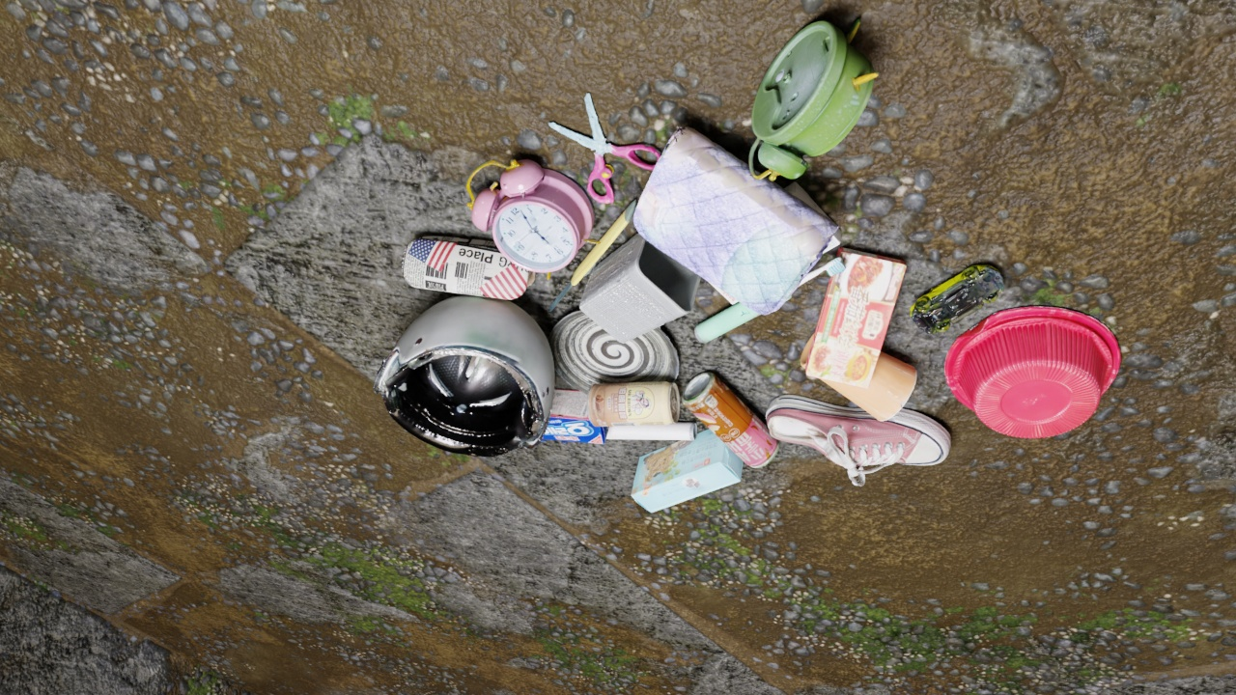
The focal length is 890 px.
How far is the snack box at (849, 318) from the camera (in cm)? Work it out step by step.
Endpoints: (874, 254), (835, 381)
Actual span ≈ 15.1 cm
Apparent span = √((874 - 835)² + (381 - 254)²) = 133 px
Depth = focal length · actual span / apparent span = 890 · 15.1 / 133 = 101.0 cm
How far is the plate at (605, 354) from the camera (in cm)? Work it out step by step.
Endpoints: (555, 365), (677, 351)
Actual span ≈ 16.4 cm
Apparent span = √((677 - 555)² + (365 - 351)²) = 123 px
Depth = focal length · actual span / apparent span = 890 · 16.4 / 123 = 118.7 cm
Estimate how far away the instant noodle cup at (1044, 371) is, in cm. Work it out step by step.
Endpoints: (945, 369), (1119, 369)
Actual span ≈ 20.5 cm
Apparent span = 1119 - 945 = 174 px
Depth = focal length · actual span / apparent span = 890 · 20.5 / 174 = 104.9 cm
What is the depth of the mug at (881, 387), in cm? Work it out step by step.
Endpoints: (803, 347), (908, 399)
Actual span ≈ 14.2 cm
Apparent span = √((908 - 803)² + (399 - 347)²) = 117 px
Depth = focal length · actual span / apparent span = 890 · 14.2 / 117 = 108.0 cm
